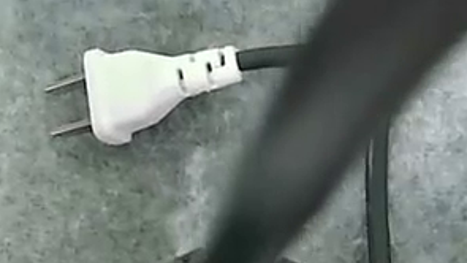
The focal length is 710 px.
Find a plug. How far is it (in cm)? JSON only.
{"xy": [133, 86], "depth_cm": 17.3}
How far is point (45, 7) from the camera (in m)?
0.189
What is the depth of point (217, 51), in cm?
17.5
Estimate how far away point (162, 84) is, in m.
0.172
